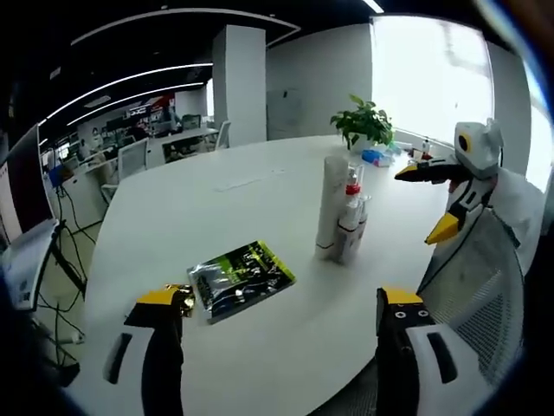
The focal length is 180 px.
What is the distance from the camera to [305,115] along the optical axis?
303.1cm

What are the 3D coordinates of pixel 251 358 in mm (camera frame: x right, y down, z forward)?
(-37, 190, 172)

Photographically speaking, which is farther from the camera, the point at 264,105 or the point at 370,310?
the point at 264,105

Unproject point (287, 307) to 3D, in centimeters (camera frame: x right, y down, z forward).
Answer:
(1.1, 14.6, 24.2)

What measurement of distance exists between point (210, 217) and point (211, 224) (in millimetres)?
31

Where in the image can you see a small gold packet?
[180, 299]

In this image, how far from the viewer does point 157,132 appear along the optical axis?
2.628 meters

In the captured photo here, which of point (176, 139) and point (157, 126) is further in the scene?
point (157, 126)

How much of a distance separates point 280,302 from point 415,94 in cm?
266.7

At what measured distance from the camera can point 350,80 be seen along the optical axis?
6.999 ft

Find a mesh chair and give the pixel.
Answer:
[472,277]

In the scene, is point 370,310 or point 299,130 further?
point 299,130

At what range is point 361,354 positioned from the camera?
166 millimetres

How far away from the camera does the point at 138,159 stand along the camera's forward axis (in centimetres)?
135.3

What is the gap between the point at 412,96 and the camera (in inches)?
61.70

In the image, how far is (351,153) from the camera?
101.4cm

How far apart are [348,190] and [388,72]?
2644mm

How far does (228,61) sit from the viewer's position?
2148mm

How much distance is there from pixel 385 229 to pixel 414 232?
0.088 meters
